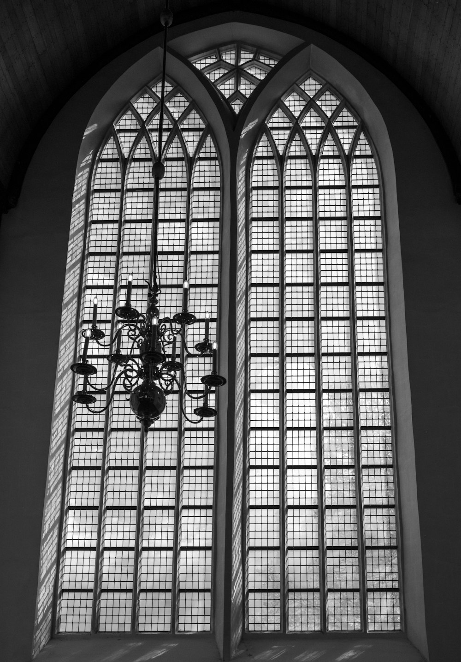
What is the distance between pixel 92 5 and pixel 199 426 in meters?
6.04

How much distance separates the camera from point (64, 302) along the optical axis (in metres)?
9.91

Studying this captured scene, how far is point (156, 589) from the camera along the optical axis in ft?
29.2

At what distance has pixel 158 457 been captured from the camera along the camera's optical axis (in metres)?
9.47

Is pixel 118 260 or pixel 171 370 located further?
pixel 118 260

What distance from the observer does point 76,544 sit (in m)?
9.09

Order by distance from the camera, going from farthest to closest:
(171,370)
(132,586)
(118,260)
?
(118,260) → (132,586) → (171,370)

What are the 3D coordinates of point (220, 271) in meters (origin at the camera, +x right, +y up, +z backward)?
(-0.14, 0.81, -10.41)

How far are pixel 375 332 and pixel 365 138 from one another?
123 inches

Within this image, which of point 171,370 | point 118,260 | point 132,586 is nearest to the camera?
point 171,370

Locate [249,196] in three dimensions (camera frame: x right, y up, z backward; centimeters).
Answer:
(27, 189, -1091)

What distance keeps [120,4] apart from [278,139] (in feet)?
9.71

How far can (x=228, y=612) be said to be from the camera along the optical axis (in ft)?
27.3

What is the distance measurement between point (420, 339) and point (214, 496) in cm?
312

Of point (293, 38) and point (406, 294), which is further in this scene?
point (293, 38)

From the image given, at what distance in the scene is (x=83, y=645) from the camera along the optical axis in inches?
334

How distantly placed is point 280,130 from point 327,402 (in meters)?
4.28

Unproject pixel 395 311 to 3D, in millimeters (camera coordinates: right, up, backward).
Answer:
(2105, 247, -9883)

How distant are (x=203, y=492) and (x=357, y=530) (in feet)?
6.16

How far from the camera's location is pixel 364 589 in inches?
345

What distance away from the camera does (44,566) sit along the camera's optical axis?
28.5 ft

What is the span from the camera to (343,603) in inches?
345
